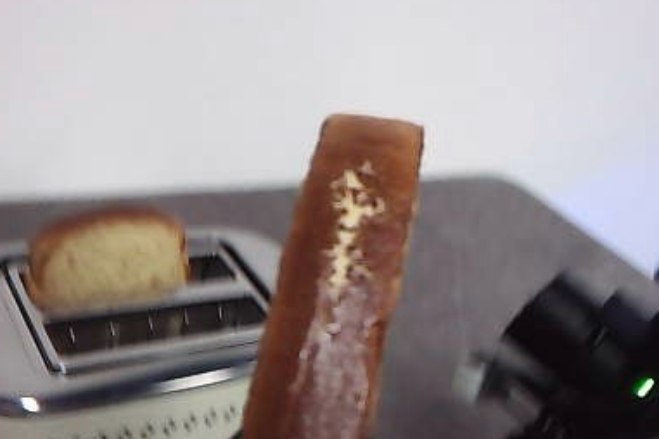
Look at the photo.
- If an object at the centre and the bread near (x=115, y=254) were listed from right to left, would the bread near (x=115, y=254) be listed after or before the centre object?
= after
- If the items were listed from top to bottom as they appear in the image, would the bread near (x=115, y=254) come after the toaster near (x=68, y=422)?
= no
